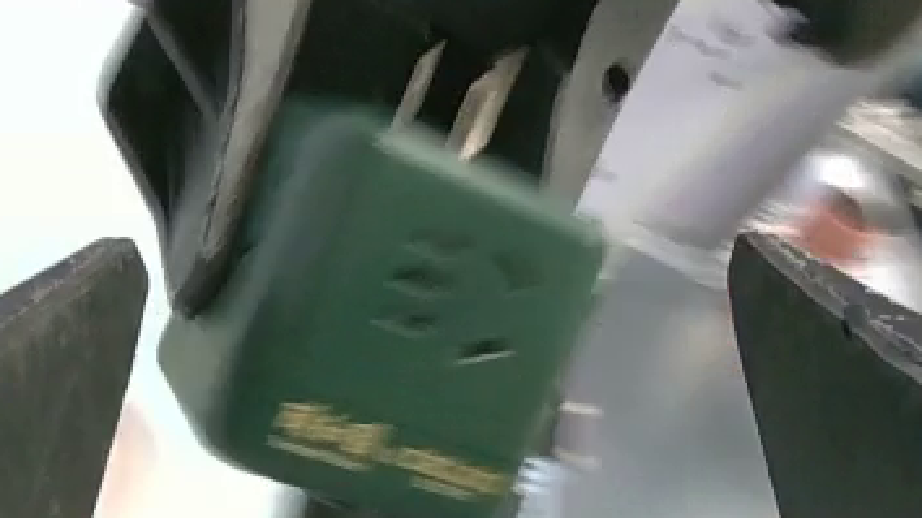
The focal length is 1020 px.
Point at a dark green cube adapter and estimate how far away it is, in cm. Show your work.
Position in the image: (373, 365)
Edges: (305, 488), (458, 157)
Size in pixels = √((458 - 305)² + (488 - 157)²) = 365 px
Actual size ≈ 5.7 cm
Distance from the camera = focal length · actual size / size in pixels = 1020 · 5.7 / 365 = 15.9 cm
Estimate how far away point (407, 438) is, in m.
0.16
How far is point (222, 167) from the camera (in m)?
0.18
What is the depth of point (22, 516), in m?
0.11
